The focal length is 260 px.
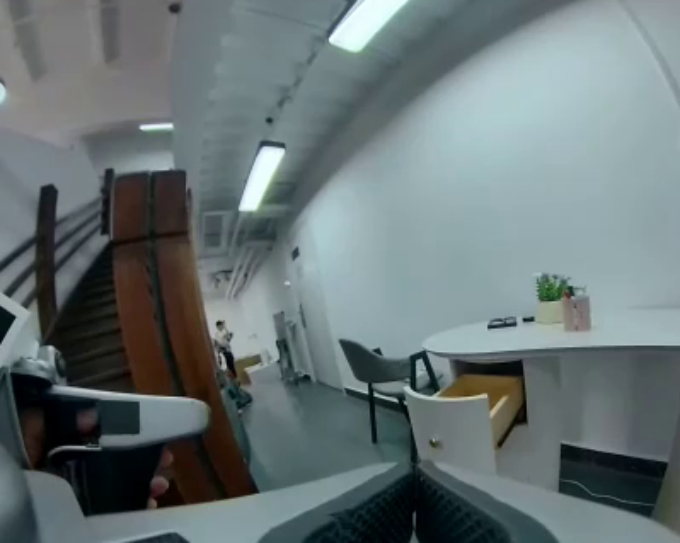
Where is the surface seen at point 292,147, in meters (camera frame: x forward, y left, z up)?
(2.856, 0.548, 1.342)

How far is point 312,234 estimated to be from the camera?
3246mm

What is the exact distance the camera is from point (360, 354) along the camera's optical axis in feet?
4.430

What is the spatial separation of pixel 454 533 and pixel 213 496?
25.33 inches

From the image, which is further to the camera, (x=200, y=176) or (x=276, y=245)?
(x=276, y=245)

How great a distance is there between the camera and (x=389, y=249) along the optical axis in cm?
195.6

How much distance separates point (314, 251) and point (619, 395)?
3102mm

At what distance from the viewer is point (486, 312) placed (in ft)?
4.009

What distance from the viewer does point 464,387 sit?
30.09 inches

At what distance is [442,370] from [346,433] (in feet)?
3.382

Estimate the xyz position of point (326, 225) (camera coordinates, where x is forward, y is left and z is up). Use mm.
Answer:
(2896, 151, 495)

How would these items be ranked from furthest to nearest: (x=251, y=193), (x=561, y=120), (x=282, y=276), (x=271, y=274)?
(x=271, y=274), (x=282, y=276), (x=251, y=193), (x=561, y=120)

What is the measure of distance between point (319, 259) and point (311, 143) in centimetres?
127.5

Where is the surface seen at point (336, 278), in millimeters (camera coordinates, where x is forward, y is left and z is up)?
(2769, 38, -69)

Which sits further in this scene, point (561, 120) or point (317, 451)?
point (317, 451)

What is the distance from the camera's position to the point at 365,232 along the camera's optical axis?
7.356ft

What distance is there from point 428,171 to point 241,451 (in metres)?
1.683

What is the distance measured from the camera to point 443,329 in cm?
150.0

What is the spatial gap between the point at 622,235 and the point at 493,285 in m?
0.664

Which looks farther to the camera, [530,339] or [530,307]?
[530,307]

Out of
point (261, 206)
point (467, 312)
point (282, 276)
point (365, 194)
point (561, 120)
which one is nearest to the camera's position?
point (561, 120)

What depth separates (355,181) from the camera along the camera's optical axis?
233.5 cm

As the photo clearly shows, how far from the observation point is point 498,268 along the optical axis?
45.77 inches
